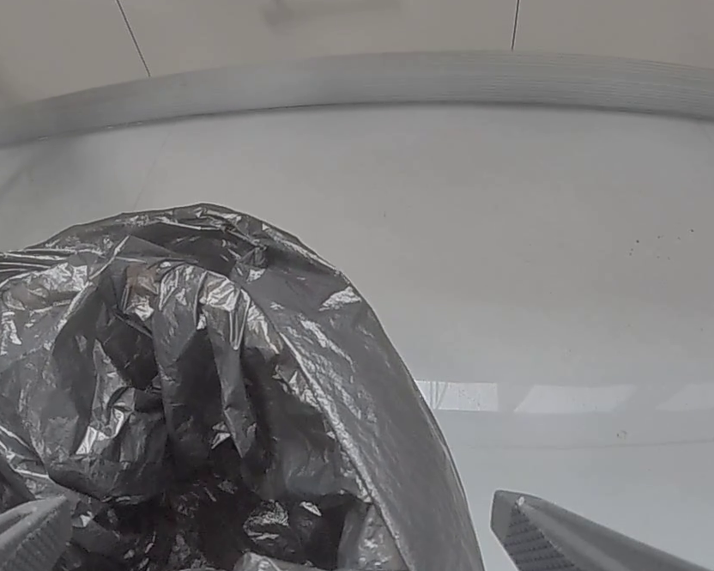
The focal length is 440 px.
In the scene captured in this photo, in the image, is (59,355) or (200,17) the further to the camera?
(200,17)

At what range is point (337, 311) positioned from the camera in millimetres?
148

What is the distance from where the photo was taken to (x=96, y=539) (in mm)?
138

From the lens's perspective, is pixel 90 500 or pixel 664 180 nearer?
pixel 90 500

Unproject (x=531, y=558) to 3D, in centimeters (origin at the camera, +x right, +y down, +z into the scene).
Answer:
(3.8, 5.6, 8.4)

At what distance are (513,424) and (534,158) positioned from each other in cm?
33.4

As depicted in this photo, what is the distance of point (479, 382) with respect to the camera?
38.5cm

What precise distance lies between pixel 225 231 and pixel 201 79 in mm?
522

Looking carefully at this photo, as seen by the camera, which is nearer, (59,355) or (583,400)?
(59,355)

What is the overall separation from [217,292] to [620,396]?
1.219ft

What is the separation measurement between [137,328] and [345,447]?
0.305 feet

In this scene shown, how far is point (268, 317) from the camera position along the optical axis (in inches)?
5.53

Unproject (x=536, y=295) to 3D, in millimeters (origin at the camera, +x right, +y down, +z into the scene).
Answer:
(176, 10, 430)

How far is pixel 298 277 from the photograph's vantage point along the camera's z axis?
159 mm

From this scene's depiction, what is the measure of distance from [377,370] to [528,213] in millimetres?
413

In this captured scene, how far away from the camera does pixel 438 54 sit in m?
0.53

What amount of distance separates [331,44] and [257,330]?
1.494 ft

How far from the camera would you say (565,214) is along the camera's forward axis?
1.592 feet

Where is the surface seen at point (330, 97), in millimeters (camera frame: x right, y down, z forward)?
(-31, -270, 613)

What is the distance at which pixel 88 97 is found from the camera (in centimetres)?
59.5

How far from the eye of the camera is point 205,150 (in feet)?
1.93

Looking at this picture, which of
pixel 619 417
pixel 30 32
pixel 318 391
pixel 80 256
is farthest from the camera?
pixel 30 32

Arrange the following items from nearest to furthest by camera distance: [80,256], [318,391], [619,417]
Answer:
[318,391]
[80,256]
[619,417]
